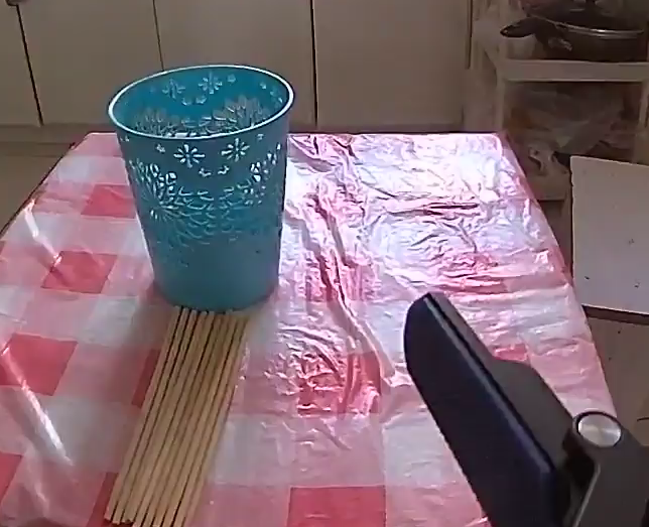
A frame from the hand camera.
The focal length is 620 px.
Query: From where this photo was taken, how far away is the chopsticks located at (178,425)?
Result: 387 mm
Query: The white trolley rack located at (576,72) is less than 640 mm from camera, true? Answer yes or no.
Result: no
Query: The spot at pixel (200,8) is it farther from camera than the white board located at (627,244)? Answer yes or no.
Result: yes
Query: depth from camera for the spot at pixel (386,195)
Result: 607 mm
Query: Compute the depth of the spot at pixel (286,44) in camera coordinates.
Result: 1368 mm
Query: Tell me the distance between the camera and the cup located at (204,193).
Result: 399 mm
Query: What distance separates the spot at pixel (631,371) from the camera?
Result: 758 mm
